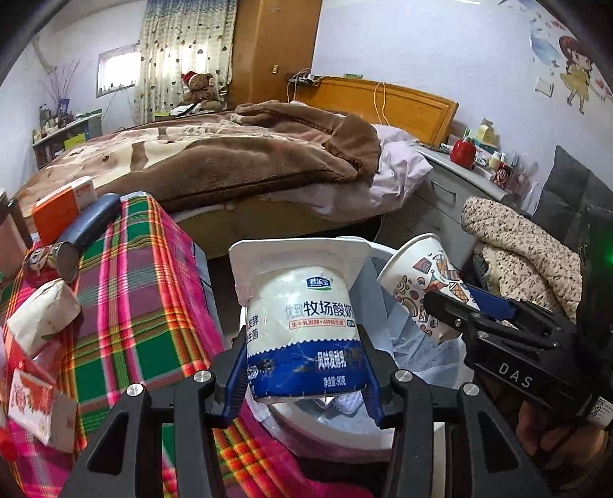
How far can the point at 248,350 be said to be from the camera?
0.290 feet

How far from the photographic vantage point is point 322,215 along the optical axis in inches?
27.60

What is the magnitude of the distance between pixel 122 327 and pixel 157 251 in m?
0.11

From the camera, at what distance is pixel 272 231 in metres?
0.69

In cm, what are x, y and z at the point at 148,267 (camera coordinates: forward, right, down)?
(21.9, -17.4, 1.7)

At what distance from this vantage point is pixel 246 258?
0.316 ft

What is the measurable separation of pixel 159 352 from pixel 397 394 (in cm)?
17.6

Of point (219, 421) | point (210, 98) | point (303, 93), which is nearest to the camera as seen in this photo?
point (219, 421)

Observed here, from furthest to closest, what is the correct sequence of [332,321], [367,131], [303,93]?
[303,93], [367,131], [332,321]

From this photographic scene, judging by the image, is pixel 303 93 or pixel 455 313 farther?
pixel 303 93

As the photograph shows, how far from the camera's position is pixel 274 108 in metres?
1.10

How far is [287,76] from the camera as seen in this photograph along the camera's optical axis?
1.66 meters

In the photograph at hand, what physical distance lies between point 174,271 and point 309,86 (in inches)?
77.04

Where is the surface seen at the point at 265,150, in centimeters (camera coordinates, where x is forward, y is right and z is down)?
(63.0, -11.6, -28.3)

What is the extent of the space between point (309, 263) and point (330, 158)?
62.5 cm

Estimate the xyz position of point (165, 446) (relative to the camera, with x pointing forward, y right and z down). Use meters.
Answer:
(0.095, -0.095, 0.129)

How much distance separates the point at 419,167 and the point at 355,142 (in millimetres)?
283

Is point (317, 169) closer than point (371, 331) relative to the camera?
No

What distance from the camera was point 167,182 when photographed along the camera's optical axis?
50.0 cm

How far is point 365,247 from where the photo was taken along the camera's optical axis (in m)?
0.10

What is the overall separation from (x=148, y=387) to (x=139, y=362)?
24mm

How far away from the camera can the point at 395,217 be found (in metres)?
0.86

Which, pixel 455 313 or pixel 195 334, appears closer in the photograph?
pixel 455 313
